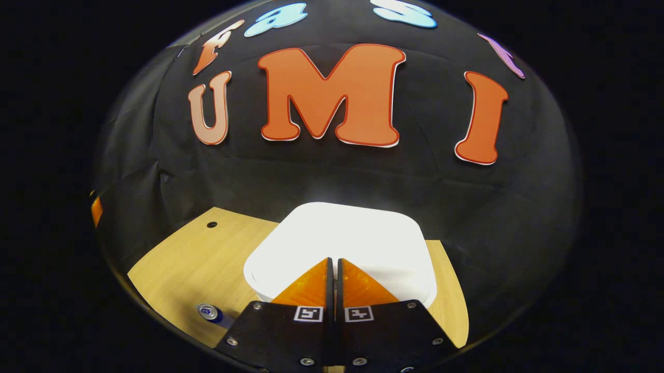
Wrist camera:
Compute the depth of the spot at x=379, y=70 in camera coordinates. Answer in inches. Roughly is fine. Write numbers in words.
Ten inches
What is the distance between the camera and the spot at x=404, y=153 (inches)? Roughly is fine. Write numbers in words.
Fourteen inches
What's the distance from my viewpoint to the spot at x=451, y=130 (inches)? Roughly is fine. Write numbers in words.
Eleven inches
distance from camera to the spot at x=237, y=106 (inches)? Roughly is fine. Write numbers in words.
Fifteen inches
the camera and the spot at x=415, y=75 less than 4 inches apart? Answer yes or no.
No
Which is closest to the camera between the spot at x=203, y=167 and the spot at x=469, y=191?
The spot at x=469, y=191
